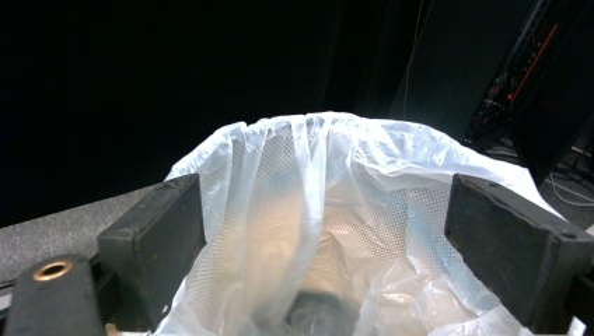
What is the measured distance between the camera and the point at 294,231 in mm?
295

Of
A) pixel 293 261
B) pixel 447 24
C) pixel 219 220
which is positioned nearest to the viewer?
pixel 219 220

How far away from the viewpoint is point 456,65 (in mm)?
1395

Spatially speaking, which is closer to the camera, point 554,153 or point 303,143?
point 303,143

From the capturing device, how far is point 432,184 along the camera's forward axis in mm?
234

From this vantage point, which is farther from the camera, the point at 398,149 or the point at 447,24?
the point at 447,24

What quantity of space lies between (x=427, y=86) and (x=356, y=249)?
1.413 meters

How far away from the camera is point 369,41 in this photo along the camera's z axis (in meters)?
1.421

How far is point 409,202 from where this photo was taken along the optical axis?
0.259m

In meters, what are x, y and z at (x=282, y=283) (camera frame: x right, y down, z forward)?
(-0.014, 0.117, 0.307)

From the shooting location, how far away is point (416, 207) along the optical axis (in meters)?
0.256

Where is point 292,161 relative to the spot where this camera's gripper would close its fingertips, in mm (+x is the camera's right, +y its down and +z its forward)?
(-13, -12, 153)

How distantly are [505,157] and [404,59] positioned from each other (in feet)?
3.021

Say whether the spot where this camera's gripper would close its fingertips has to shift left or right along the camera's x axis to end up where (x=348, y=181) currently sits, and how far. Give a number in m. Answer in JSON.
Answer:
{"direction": "right", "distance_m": 0.037}

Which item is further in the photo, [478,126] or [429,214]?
[478,126]

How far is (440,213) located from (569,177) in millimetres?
2083

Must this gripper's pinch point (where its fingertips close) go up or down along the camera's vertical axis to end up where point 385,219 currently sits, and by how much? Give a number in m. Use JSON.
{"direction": "down", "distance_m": 0.042}

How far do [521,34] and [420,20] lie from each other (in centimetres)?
66.9

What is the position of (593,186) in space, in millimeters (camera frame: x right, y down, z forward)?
(1637, 107, 1671)

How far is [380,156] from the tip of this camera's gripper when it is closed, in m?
0.148

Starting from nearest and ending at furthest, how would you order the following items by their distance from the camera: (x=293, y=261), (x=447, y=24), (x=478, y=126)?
1. (x=293, y=261)
2. (x=447, y=24)
3. (x=478, y=126)

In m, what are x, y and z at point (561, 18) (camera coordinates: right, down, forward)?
(1.291, -0.727, 1.480)

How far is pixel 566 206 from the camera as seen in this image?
5.068ft

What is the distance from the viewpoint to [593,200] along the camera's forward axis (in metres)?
1.587

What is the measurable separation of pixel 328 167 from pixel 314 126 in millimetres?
38

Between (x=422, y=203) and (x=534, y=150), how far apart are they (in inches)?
67.02

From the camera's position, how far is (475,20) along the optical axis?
4.121ft
